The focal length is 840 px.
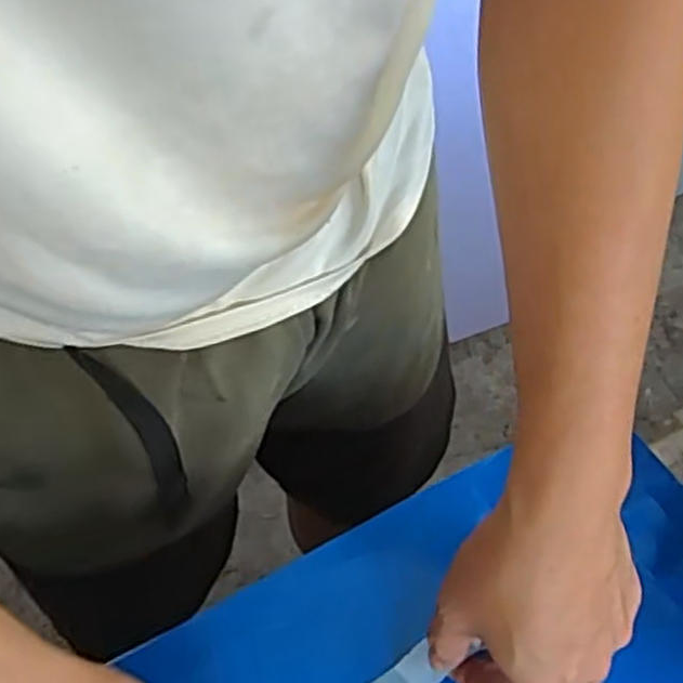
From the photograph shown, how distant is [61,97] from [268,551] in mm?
1099

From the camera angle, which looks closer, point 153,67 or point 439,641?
point 153,67

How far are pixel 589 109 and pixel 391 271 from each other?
0.259 metres

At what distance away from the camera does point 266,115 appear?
323 mm

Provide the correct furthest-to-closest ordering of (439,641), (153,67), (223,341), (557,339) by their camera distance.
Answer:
(223,341), (439,641), (557,339), (153,67)

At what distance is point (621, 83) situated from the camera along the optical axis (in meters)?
0.297

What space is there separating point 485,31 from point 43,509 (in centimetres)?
40.7

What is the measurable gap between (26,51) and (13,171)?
0.042 meters

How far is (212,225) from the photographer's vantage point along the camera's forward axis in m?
0.356

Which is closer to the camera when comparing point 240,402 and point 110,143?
point 110,143

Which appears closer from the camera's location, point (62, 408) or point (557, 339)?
point (557, 339)

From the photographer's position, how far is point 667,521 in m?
0.462

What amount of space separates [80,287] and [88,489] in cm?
23.3

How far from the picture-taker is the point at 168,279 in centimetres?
37.0

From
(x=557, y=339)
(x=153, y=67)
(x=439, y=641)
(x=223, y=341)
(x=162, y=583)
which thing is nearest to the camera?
(x=153, y=67)

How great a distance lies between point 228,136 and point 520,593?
0.694 feet

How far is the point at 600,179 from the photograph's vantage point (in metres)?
0.309

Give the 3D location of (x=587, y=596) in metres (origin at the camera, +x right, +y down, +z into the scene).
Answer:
(0.105, 0.110, 0.342)

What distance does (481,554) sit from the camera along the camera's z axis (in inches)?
13.73

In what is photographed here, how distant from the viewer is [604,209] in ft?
1.020

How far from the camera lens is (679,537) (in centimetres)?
45.5

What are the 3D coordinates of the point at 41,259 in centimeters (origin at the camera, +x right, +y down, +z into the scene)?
(-10.6, -2.8, 33.4)

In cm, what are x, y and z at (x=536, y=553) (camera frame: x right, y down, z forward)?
(7.9, 8.7, 32.9)
